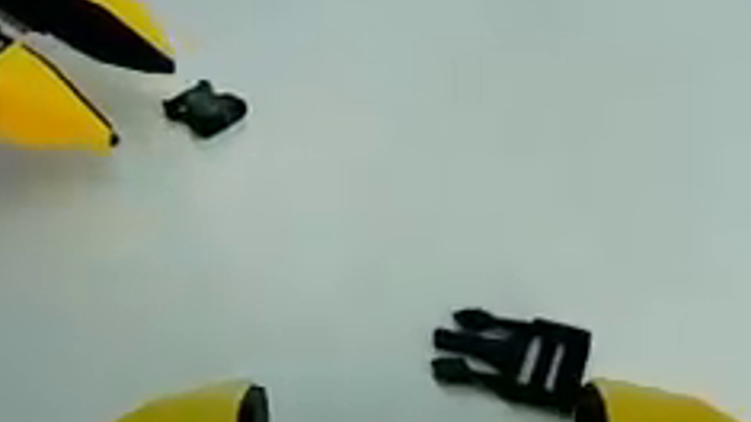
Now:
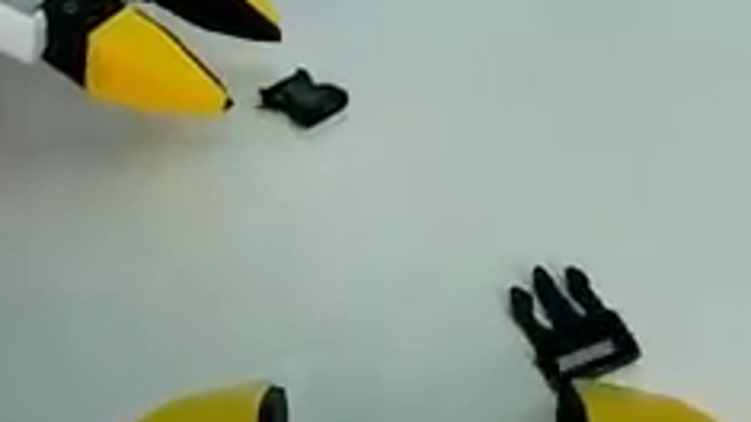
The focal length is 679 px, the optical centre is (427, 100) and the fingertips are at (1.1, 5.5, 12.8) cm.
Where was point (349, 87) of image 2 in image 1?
[248, 97]
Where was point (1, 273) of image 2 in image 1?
out of view
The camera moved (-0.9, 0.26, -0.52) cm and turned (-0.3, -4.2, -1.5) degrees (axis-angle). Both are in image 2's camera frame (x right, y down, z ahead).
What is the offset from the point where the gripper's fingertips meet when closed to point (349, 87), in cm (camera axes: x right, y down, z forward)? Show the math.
In image 1: (248, 97)
Lens distortion: too large to triangulate
Estimated depth ≈ 24.3 cm
Right of the camera = (x - centre x) × depth / focal length = (349 - 427) × 24.3 / 679 = -2.8 cm
Down from the camera = (y - centre y) × depth / focal length = (87 - 100) × 24.3 / 679 = -0.5 cm
From the fingertips = (right, down, depth) - fingertips = (-2.8, -0.5, 24.3) - (1.1, 5.5, 12.8) = (-3.9, -6.0, 11.5) cm
Between the fingers? no
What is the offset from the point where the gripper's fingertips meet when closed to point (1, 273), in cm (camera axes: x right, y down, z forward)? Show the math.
In image 1: out of view, so can't triangulate
Estimated depth ≈ 16.9 cm
Right of the camera ≈ -12.7 cm
Down from the camera ≈ 5.2 cm
From the fingertips = (right, down, depth) - fingertips = (-12.7, 5.2, 16.9) - (1.1, 5.5, 12.8) = (-13.8, -0.3, 4.1) cm
Between the fingers? no
